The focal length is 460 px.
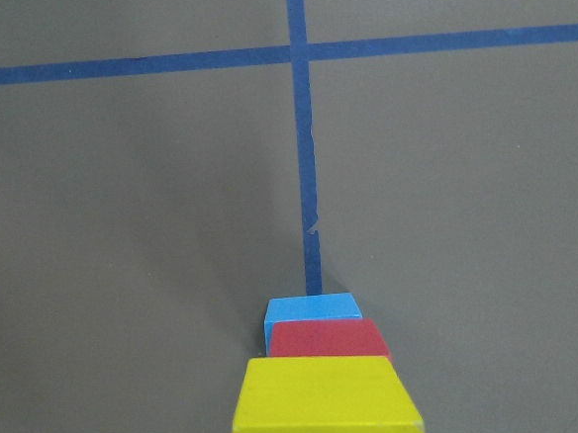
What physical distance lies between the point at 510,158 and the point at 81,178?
25.7 cm

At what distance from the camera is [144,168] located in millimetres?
277

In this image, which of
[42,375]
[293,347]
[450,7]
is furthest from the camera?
[42,375]

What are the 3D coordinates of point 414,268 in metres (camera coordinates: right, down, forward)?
(0.076, 0.032, 0.279)

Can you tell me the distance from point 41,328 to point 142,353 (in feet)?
0.212

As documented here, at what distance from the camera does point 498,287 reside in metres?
0.279

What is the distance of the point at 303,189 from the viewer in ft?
0.907

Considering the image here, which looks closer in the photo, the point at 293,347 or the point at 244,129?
the point at 293,347

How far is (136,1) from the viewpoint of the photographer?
0.884 feet

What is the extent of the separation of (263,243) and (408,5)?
164mm

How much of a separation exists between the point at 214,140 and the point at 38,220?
0.119 m

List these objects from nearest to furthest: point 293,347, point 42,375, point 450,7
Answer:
point 293,347
point 450,7
point 42,375

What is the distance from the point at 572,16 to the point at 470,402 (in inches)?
9.44

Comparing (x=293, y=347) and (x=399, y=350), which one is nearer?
(x=293, y=347)

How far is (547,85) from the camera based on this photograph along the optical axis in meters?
0.270

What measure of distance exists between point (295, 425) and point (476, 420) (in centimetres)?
20.4

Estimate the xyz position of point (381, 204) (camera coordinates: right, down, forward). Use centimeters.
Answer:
(5.6, -0.7, 27.7)

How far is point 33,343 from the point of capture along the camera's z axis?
0.940 feet

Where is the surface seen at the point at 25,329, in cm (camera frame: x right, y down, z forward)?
(-16.4, 7.1, 28.6)

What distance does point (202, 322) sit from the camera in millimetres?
284

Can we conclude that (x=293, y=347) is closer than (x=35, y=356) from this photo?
Yes

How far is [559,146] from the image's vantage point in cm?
27.2

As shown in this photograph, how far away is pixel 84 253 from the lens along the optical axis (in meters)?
0.282
